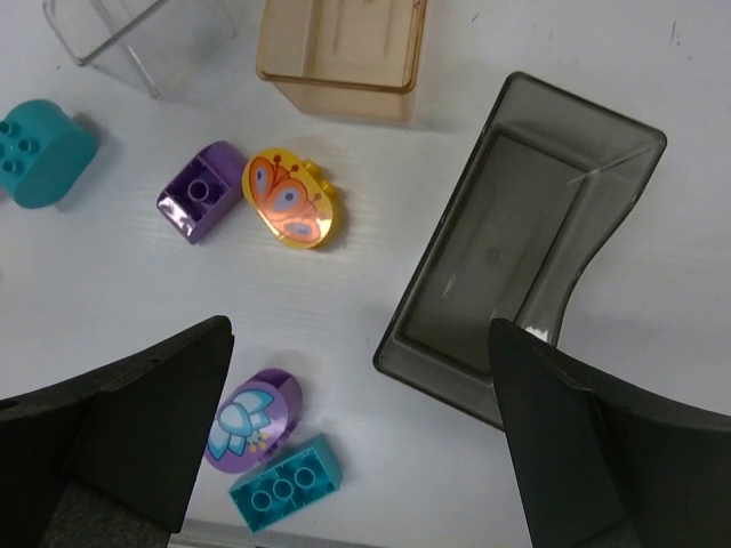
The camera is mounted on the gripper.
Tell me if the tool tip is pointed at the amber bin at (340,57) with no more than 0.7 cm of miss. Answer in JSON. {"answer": false}
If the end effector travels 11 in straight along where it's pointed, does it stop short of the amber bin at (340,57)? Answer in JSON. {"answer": false}
